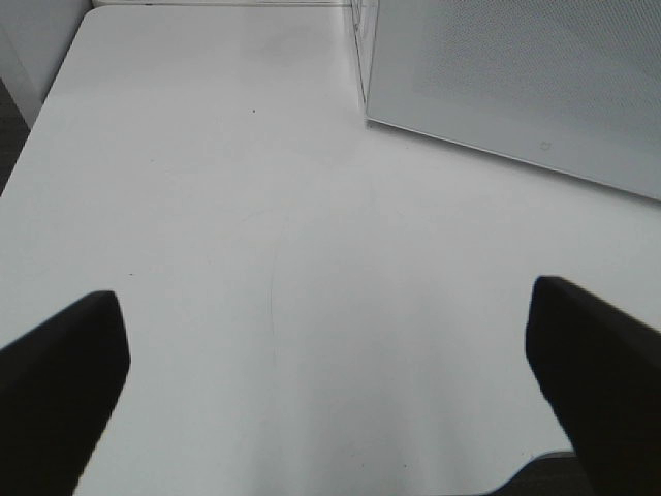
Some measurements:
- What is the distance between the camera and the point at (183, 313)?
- 39.6 cm
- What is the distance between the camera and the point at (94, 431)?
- 10.5 cm
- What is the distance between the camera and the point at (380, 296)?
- 41.1 cm
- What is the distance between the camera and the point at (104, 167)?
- 49.5 cm
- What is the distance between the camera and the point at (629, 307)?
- 41.1 cm
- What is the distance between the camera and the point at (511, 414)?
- 35.4 cm
